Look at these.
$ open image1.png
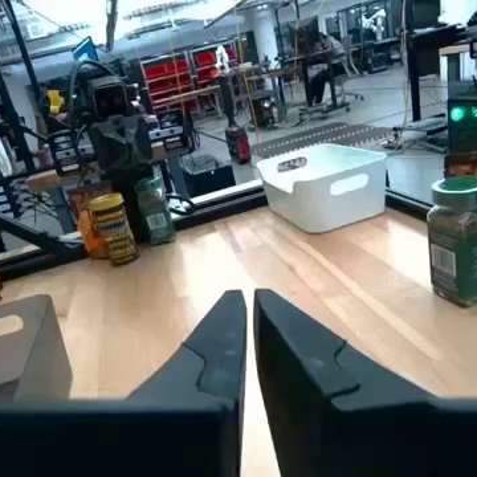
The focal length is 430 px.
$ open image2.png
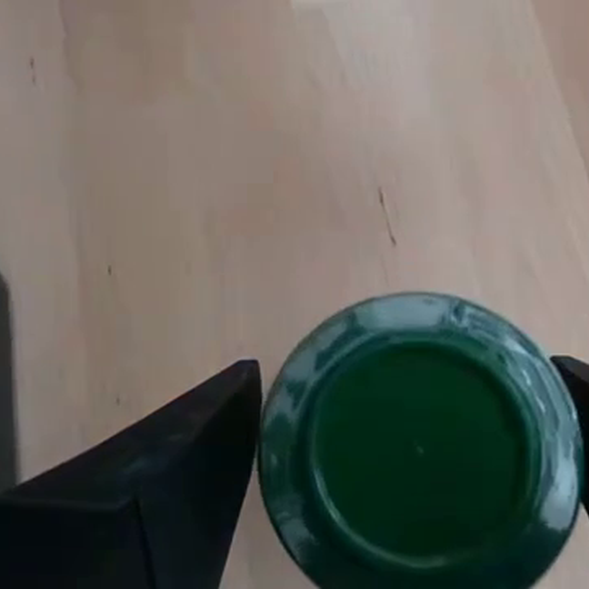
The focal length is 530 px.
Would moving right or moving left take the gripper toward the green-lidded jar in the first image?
Right.
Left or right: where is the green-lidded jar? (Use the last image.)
Right.
